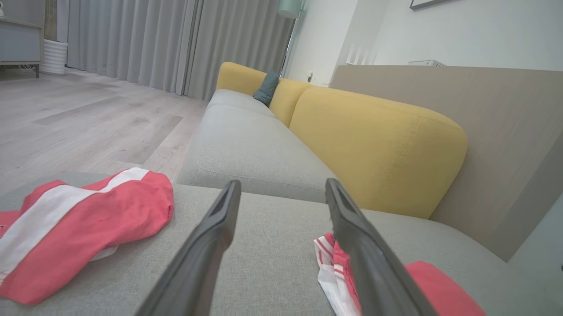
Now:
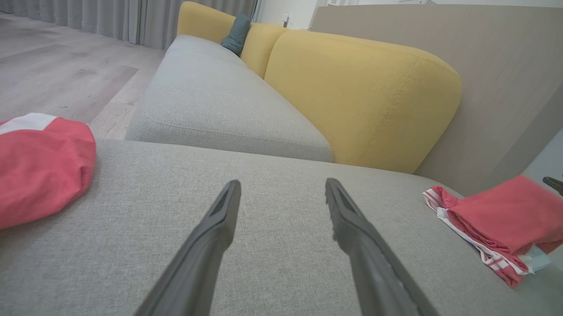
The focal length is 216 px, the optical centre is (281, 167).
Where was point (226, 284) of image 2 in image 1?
[257, 288]
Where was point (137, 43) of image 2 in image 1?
[182, 94]
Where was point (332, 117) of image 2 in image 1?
[348, 164]
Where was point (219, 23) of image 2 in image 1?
[252, 79]
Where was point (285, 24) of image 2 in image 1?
[309, 79]
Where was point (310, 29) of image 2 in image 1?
[331, 84]
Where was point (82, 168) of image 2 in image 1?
[169, 207]
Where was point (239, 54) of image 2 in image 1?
[268, 105]
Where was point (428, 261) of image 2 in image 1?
hidden
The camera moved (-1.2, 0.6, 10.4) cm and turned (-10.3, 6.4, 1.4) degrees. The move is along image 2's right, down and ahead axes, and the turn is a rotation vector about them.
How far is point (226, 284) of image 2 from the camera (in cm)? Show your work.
Same point in image 1: (257, 288)
Lens distortion: small
Corrected for the turn = (257, 288) rotated by (10.3, -6.4, -1.4) degrees = (237, 244)
Shift in y = 244 - 284 = -40 px
Pixels from centre = 244 - 167 = 77 px
Depth = (focal length · move down - pixels from centre · move ahead) / shift = (216 · 0.6 - 77 · 10.4) / (-40) = (129.6 - 800.8) / (-40) = -671.2 / (-40) = 16.8 cm
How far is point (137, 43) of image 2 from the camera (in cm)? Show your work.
Same point in image 1: (182, 94)
Lens distortion: small
Corrected for the turn = (182, 94) rotated by (10.3, -6.4, -1.4) degrees = (138, 44)
Shift in x = 138 - 137 = 1 px, too small to triangulate
Depth by eye ≈ 278.2 cm
